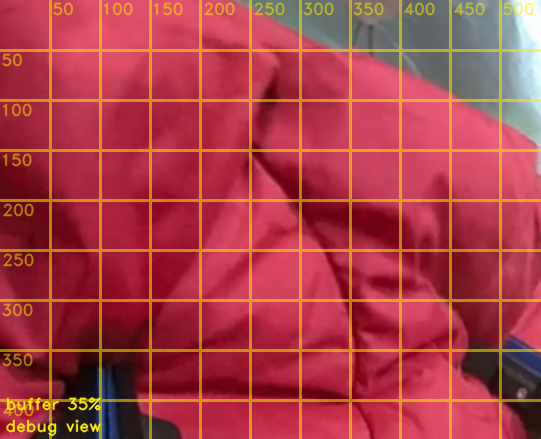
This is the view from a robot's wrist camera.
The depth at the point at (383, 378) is 5 in.
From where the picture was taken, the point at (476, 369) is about 7 in away.
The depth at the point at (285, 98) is 5 in.
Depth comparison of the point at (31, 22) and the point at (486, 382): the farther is the point at (486, 382).
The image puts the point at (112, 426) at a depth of 3 in.
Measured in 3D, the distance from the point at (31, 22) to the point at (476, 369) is 7 in.
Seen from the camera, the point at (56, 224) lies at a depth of 3 in.
